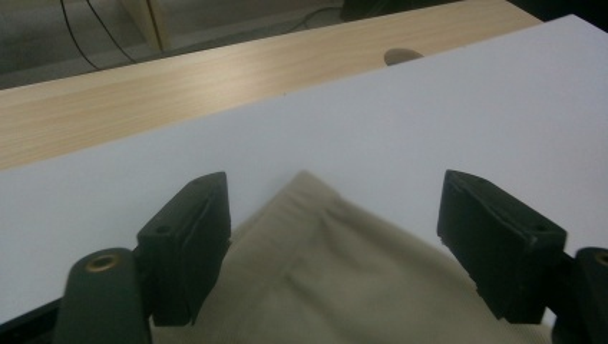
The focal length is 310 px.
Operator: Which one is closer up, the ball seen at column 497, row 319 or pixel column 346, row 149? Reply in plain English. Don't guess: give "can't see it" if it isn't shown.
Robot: can't see it
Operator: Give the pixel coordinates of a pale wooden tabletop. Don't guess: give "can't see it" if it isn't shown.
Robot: column 178, row 79
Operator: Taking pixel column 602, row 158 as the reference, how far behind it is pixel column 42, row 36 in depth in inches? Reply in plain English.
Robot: About 40.5 inches.
